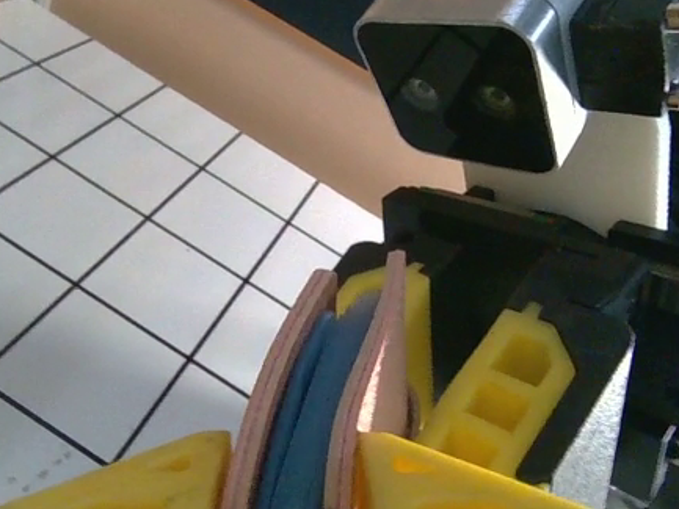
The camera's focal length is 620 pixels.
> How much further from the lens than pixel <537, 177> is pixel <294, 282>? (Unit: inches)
14.9 inches
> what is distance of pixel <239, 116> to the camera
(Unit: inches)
28.4 inches
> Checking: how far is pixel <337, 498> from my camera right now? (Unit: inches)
3.2 inches
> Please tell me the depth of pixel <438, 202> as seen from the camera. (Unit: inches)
6.8 inches
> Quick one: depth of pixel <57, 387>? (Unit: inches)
15.0 inches
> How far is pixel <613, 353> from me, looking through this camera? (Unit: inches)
5.0 inches
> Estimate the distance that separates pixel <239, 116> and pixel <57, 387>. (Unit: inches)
16.7 inches
